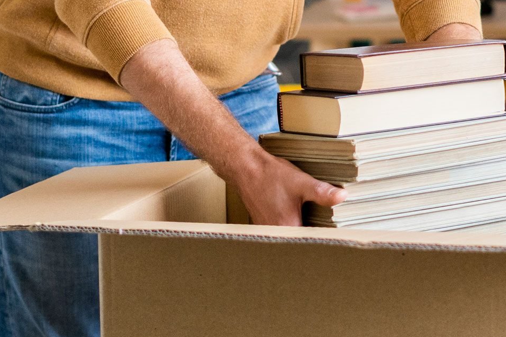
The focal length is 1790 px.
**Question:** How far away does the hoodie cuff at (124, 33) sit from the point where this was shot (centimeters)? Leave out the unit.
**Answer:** 173.6

